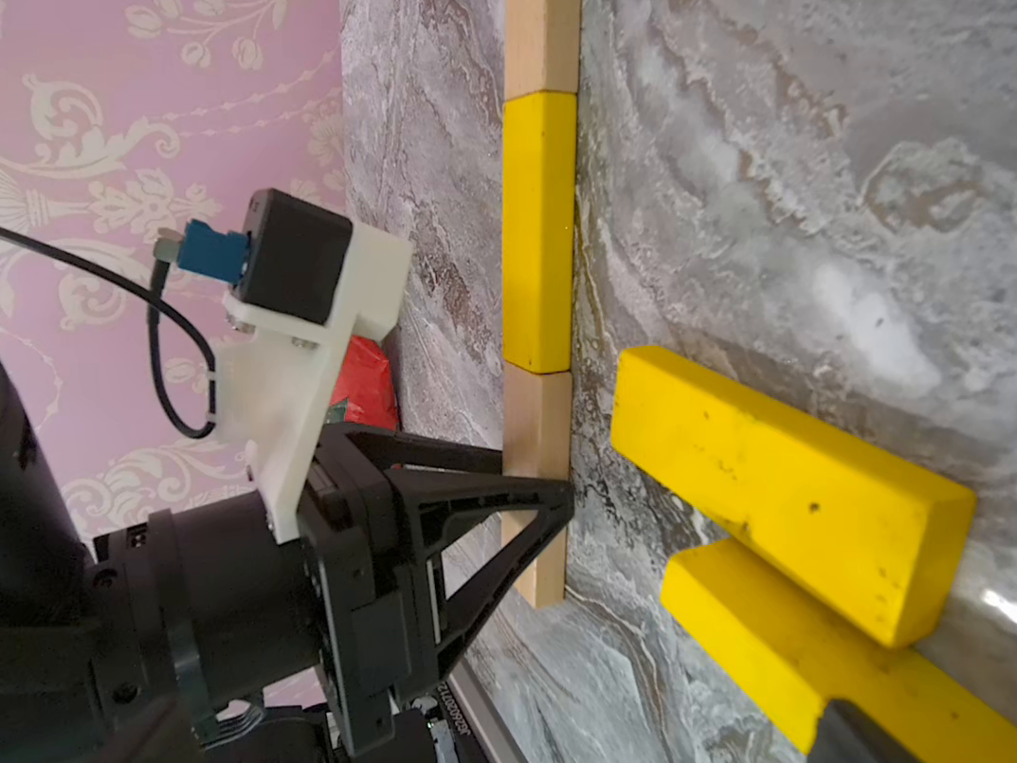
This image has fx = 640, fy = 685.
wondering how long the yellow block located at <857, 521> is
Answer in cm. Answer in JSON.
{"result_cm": 8.8}
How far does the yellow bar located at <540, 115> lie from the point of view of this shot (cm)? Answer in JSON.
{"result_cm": 21.5}
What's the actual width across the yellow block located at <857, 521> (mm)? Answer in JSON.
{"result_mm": 31}
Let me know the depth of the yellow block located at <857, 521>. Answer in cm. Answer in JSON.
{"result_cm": 12.4}
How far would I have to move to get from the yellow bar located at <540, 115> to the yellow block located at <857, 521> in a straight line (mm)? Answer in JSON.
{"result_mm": 152}
